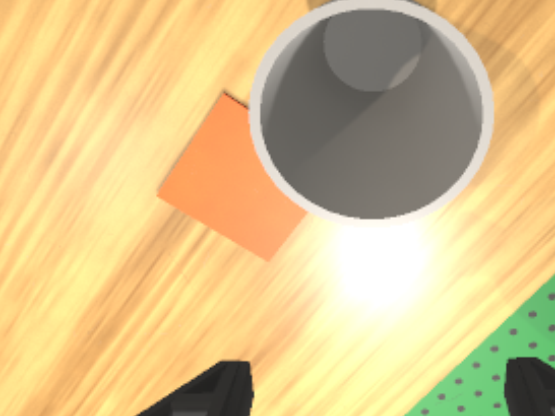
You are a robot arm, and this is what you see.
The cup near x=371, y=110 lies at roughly 231 mm from the camera.
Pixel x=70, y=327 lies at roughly 335 mm from the camera.
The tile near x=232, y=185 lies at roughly 279 mm from the camera.
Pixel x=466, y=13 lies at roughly 229 mm from the camera.
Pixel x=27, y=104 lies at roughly 278 mm from the camera.
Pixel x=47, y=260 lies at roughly 317 mm from the camera.
